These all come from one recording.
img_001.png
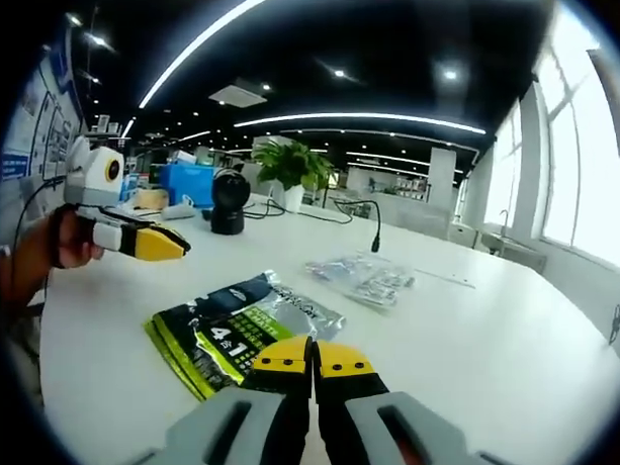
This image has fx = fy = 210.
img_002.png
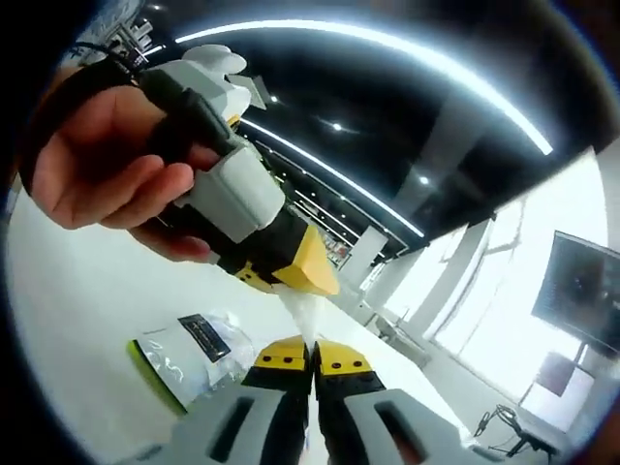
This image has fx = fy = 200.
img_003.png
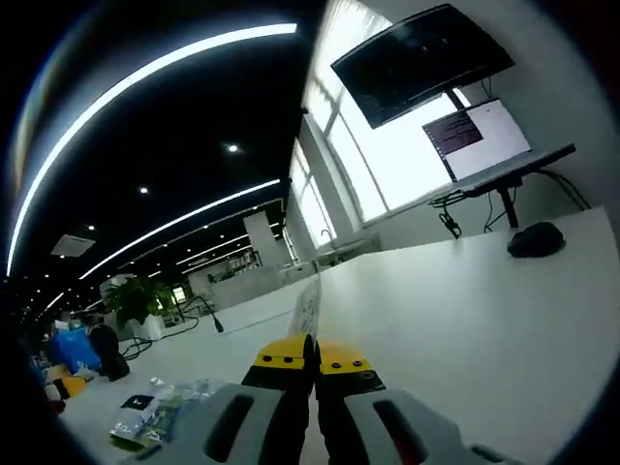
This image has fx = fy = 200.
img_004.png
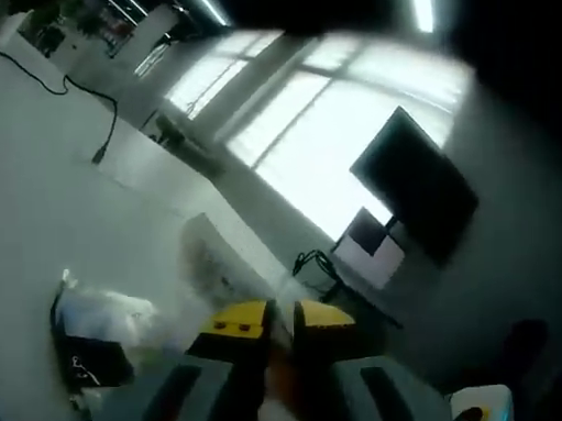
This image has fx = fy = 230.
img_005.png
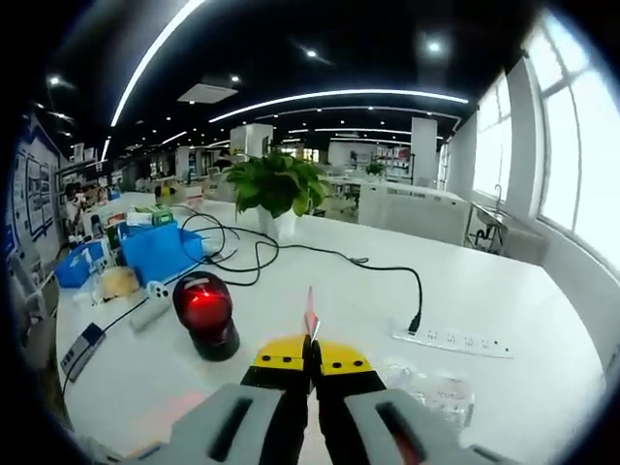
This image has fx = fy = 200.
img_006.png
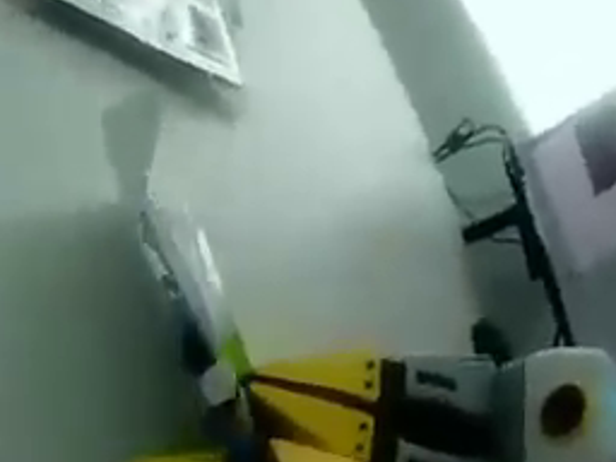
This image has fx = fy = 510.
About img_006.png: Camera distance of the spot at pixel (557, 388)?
roughly 0.204 m
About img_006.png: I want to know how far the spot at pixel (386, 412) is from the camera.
roughly 0.206 m
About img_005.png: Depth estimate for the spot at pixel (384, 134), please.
roughly 4.710 m
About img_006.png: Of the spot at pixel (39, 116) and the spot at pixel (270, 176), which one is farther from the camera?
the spot at pixel (270, 176)
